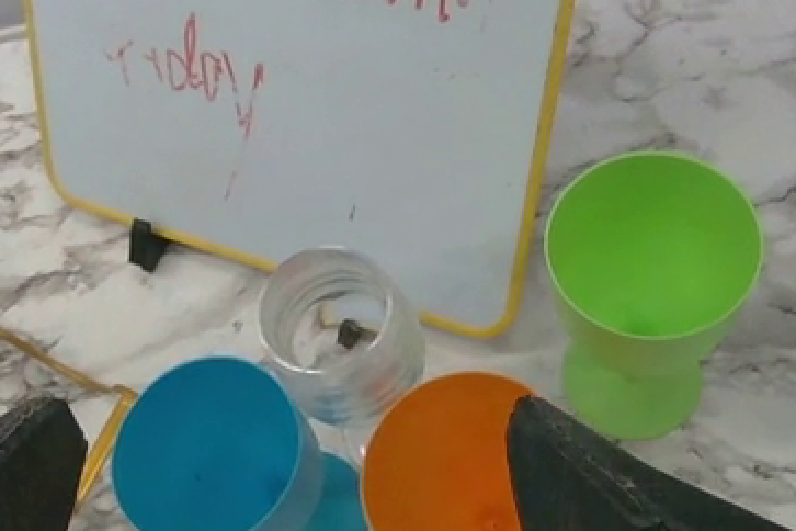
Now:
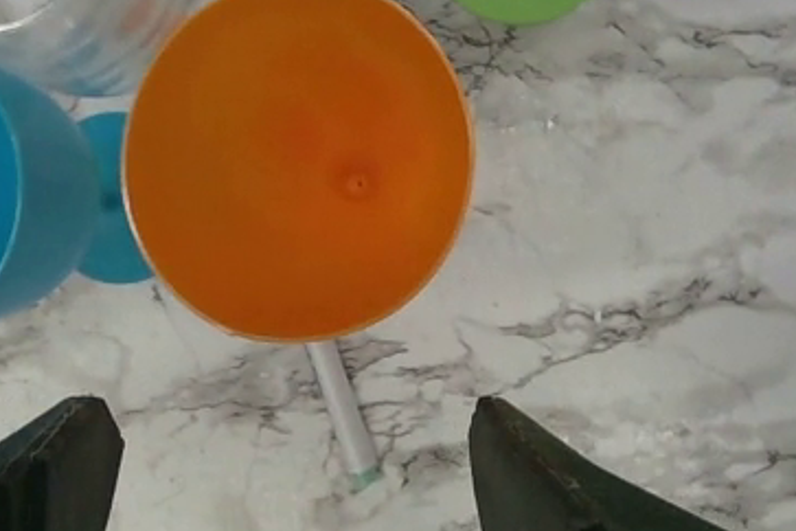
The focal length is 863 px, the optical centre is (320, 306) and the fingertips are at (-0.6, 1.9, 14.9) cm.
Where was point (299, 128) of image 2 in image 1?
[462, 474]
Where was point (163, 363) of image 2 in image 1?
out of view
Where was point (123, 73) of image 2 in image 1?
[353, 416]
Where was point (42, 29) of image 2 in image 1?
[324, 377]
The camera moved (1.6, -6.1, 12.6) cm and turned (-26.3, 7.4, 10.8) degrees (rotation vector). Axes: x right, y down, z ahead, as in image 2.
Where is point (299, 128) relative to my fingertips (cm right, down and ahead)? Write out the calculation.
Match in image 1: (462, 474)
Lens distortion: small
Without the rotation = (462, 474) rotated by (26.3, -7.4, -10.8) degrees = (341, 53)
Disparity in y = 53 - 128 = -75 px
Pixels from centre = 53 - 306 = -253 px
Depth = (focal length * move down - pixels from centre * move ahead) / disparity = (863 * (-6.1) - (-253) * 12.6) / (-75) = (-5264.3 - (-3187.8)) / (-75) = -2076.5 / (-75) = 27.7 cm
Right of the camera = (x - centre x) * depth / focal length = (299 - 320) * 27.7 / 863 = -0.7 cm
Down from the camera = (y - centre y) * depth / focal length = (128 - 306) * 27.7 / 863 = -5.7 cm
Offset = (right, down, depth) - fingertips = (-0.7, -5.7, 27.7) - (-0.6, 1.9, 14.9) = (-0.1, -7.6, 12.8) cm
Would closing now pinch that exact spot? no
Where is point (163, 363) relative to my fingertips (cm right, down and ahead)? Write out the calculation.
Match in image 1: out of view, so can't triangulate
Depth: about 38.1 cm
Right of the camera = (x - centre x) * depth / focal length = (163 - 320) * 38.1 / 863 = -6.9 cm
Down from the camera = (y - centre y) * depth / focal length = (363 - 306) * 38.1 / 863 = 2.5 cm
Offset = (right, down, depth) - fingertips = (-6.9, 2.5, 38.1) - (-0.6, 1.9, 14.9) = (-6.3, 0.6, 23.2) cm
Would closing now pinch that exact spot? no
